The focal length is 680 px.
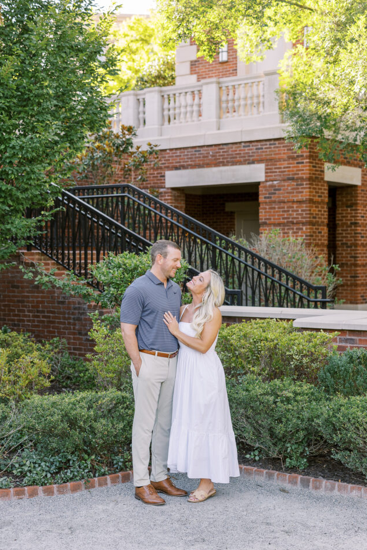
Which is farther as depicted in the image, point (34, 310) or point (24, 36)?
point (34, 310)

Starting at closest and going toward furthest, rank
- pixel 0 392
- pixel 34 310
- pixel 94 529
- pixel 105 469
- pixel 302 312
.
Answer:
pixel 94 529
pixel 105 469
pixel 0 392
pixel 302 312
pixel 34 310

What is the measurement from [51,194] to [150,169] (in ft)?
24.8

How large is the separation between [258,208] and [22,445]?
521 inches

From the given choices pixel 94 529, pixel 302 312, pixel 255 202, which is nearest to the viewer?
pixel 94 529

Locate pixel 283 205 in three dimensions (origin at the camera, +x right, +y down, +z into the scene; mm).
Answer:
(2081, -1456, 14162)

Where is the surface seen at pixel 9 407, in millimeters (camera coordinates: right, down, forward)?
(-1566, 1194, 6078)

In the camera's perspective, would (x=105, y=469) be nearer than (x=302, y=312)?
Yes

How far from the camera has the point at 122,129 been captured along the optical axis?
1535 centimetres

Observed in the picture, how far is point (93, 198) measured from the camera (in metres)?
11.9

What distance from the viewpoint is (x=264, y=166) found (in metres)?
14.4

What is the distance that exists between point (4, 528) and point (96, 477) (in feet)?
3.43

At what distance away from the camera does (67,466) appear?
559cm

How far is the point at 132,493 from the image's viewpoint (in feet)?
17.3

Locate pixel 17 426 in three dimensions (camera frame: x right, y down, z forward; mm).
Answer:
(-1436, 1308, 5865)

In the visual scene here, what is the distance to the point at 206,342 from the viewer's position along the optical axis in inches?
200

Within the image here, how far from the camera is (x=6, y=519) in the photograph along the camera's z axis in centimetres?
478

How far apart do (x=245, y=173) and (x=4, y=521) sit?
11.0 m

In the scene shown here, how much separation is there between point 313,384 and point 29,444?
2.80m

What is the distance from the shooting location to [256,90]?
14376 millimetres

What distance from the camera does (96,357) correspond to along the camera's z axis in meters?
7.20

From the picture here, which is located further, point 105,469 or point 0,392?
point 0,392

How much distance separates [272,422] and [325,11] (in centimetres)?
734
